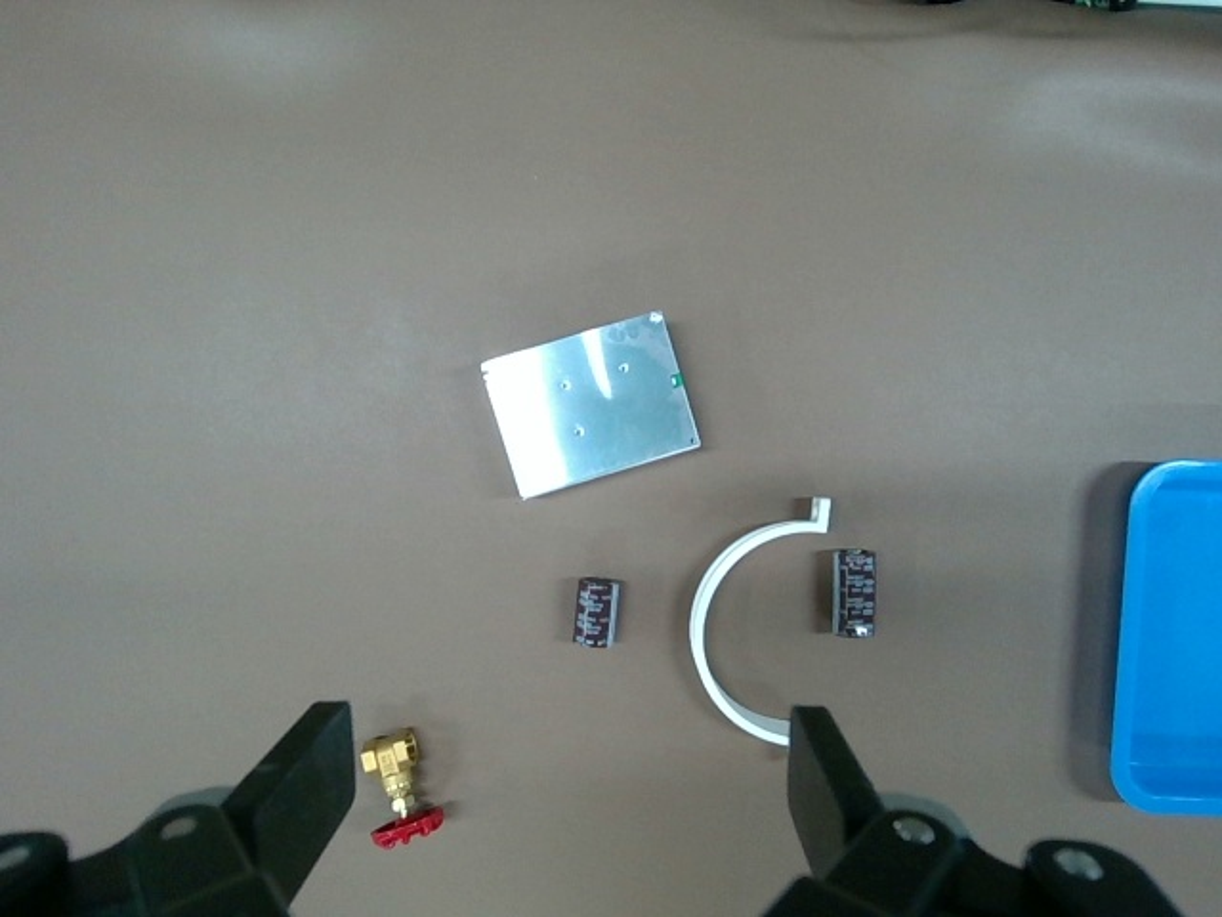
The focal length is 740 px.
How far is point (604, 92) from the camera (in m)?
0.54
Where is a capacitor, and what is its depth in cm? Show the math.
Location: (596, 612)
Opposite edges: (593, 645), (601, 577)
Size in pixels = √((601 − 593)² + (645 − 577)²) = 68 px
Physical size ≈ 4.9 cm
Distance = focal length × physical size ÷ size in pixels = 740 × 4.9 ÷ 68 = 53.3 cm
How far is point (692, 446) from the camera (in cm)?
51.5
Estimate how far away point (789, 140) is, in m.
0.55
